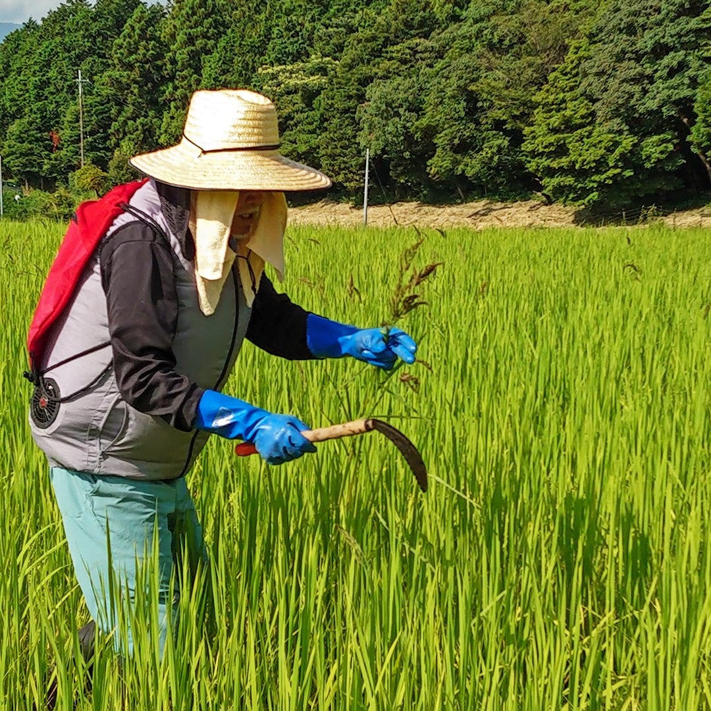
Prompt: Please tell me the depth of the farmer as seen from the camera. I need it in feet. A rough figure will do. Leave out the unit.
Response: 9

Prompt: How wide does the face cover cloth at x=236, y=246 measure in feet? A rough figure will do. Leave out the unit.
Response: 1

